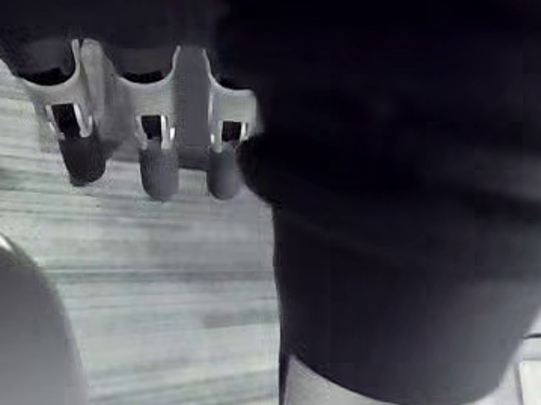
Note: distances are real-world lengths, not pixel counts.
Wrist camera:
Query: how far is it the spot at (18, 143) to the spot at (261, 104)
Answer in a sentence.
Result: The straight-line distance between the spot at (18, 143) and the spot at (261, 104) is 60.4 centimeters.
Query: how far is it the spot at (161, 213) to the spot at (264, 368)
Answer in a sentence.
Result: The straight-line distance between the spot at (161, 213) and the spot at (264, 368) is 31.5 centimeters.
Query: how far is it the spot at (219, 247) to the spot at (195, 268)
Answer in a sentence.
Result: The straight-line distance between the spot at (219, 247) and the spot at (195, 268) is 5.9 centimeters.
